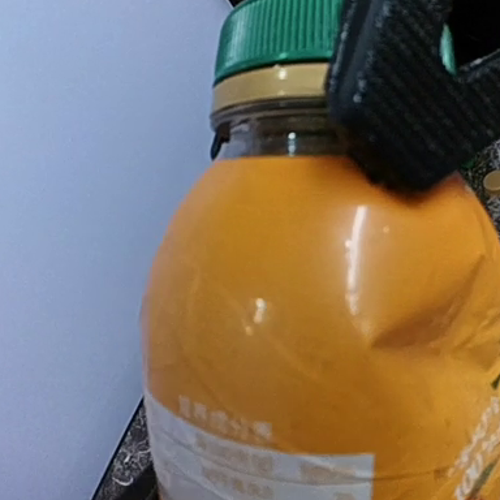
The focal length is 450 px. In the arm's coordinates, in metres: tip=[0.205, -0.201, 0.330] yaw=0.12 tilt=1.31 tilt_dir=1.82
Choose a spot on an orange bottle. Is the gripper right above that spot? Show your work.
Orange bottle: at (331, 313)
Going straight down, the gripper lands at: (329, 463)
Gap right in the image ~ 0.027 m
Gap up in the image ~ -0.002 m
Image right, in the arm's axes = (cos(yaw), sin(yaw)) = (cos(0.12), sin(0.12)) = (0.993, 0.120)
Image up, in the arm's axes = (-sin(yaw), cos(yaw)) = (-0.120, 0.993)
Move = gap right * image right + gap up * image up = 0.027 * (0.993, 0.120) + (-0.002) * (-0.120, 0.993) = (0.027, 0.001) m
Target = tip + move = (0.205, -0.201) + (0.027, 0.001) = (0.232, -0.200) m
Length of the move = sqrt(0.027**2 + 0.001**2) = 0.027 m
Lined up (within 0.02 m)? 0.027 >= 0.02, so no
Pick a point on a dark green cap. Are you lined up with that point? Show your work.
Dark green cap: at (287, 24)
Going straight down, the gripper lands at: (329, 463)
Gap right in the image ~ 0.034 m, after correcting for the viewing angle (in raw pixels, the point is left of the landing spot)
Gap up in the image ~ 0.028 m
Image right, in the arm's axes = (cos(yaw), sin(yaw)) = (cos(0.12), sin(0.12)) = (0.993, 0.120)
Image up, in the arm's axes = (-sin(yaw), cos(yaw)) = (-0.120, 0.993)
Move = gap right * image right + gap up * image up = 0.034 * (0.993, 0.120) + 0.028 * (-0.120, 0.993) = (0.030, 0.032) m
Target = tip + move = (0.205, -0.201) + (0.030, 0.032) = (0.235, -0.169) m
Length of the move = sqrt(0.030**2 + 0.032**2) = 0.044 m
Lined up (within 0.02 m)? 0.044 >= 0.02, so no
